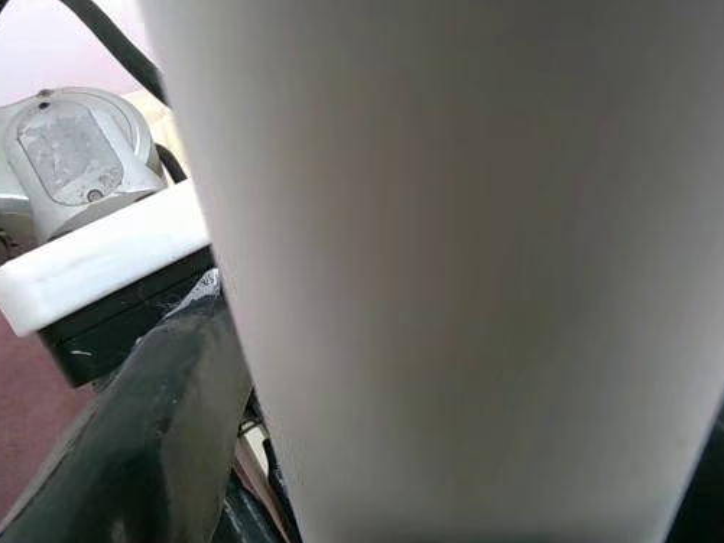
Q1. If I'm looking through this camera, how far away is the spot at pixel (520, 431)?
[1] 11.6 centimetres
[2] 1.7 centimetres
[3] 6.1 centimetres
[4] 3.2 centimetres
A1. 3

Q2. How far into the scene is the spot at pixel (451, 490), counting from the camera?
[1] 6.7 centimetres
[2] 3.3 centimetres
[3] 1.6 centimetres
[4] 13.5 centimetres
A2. 1

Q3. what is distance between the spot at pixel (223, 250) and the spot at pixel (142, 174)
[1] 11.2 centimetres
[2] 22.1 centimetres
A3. 1

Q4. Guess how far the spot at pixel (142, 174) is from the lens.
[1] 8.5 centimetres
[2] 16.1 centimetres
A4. 2

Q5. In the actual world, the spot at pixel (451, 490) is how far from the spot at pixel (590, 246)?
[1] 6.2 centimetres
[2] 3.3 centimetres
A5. 2

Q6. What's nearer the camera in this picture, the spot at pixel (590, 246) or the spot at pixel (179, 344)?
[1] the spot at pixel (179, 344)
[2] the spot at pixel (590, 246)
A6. 2

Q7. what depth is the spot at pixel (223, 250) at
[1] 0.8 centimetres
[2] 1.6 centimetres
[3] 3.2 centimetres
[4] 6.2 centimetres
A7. 4

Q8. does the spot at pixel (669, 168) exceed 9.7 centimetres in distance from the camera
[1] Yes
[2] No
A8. 2

